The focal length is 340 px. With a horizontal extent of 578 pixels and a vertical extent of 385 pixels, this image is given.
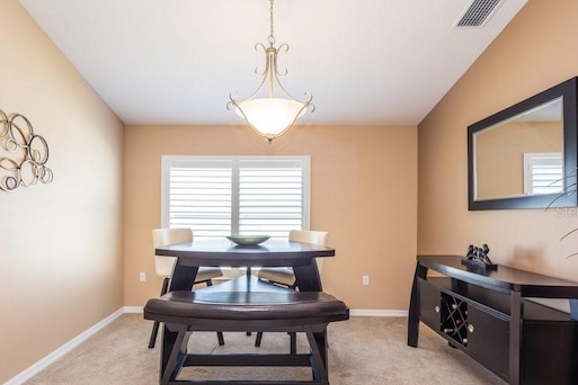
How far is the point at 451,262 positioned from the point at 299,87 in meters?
2.02

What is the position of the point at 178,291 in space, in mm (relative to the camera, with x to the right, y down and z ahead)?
(-709, 632, 2093)

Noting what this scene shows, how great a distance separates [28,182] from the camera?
2.25 m

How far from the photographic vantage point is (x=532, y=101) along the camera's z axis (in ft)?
7.71

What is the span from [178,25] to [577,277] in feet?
9.75

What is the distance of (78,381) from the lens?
7.04 ft

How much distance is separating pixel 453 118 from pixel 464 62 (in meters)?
0.51

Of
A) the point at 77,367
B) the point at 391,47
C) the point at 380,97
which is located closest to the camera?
the point at 77,367

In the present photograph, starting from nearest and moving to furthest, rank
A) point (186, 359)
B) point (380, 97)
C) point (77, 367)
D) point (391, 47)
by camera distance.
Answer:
point (186, 359) < point (77, 367) < point (391, 47) < point (380, 97)

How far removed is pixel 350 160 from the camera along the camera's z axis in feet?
13.3

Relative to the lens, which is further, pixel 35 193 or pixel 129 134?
pixel 129 134

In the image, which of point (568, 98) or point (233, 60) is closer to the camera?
point (568, 98)

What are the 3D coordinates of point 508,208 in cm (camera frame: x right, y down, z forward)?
(154, 12, 252)

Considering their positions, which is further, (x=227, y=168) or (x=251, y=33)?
(x=227, y=168)

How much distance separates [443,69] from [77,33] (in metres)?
3.00

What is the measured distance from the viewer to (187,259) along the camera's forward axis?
2033mm

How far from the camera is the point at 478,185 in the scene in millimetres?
2933

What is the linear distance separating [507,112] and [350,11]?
132 centimetres

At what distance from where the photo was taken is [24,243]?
2.19 metres

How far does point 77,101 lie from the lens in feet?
9.46

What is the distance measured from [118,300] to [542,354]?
370cm

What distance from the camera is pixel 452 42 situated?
9.19ft

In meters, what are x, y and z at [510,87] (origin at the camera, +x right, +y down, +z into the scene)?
(1.56, -0.74, 2.59)
